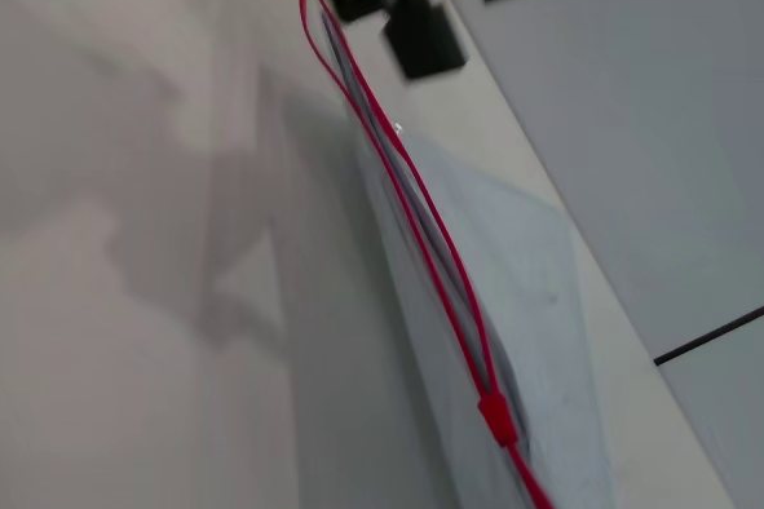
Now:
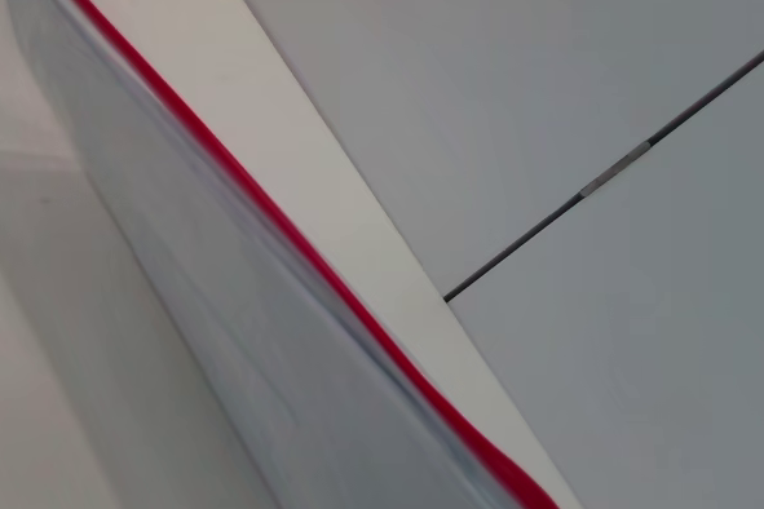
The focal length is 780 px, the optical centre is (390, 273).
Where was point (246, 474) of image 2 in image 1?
out of view
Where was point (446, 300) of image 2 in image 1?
[657, 363]
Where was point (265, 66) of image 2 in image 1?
[483, 91]
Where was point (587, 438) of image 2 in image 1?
out of view
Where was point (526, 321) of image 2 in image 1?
[759, 400]
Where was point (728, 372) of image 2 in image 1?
out of view
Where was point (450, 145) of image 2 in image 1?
[687, 193]
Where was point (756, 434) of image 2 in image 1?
out of view
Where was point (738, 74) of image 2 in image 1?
out of view
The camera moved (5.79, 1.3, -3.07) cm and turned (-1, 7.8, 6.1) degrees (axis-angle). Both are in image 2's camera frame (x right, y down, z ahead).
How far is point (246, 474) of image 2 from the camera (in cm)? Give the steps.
Match in image 1: out of view, so can't triangulate
Depth ≈ 33.5 cm
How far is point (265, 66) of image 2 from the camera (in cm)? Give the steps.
Match in image 1: (483, 91)
Lens distortion: small
Corrected for the turn = (483, 91) rotated by (1, -7.8, -6.1) degrees = (356, 74)
Parallax in x = 356 - 265 = 91 px
Pixels from centre = 356 - 390 = -34 px
Depth = (focal length * move right - pixels from centre * move ahead) / parallax = (780 * 5.79 - (-34) * (-3.07)) / 91 = (4516.2 - 104.38) / 91 = 4411.82 / 91 = 48.5 cm
